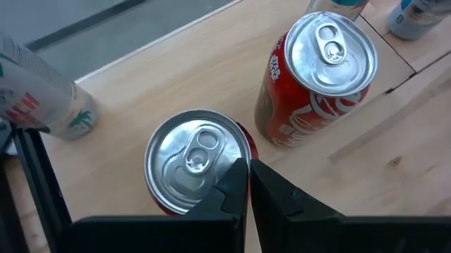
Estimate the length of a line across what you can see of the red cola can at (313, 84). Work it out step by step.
Real size ≈ 6.0 cm
Endpoints: (274, 45), (344, 114)
Apparent size = √((344 − 274)² + (114 − 45)²) = 98 px
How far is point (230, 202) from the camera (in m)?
0.065
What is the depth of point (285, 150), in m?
0.239
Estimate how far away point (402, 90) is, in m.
0.303
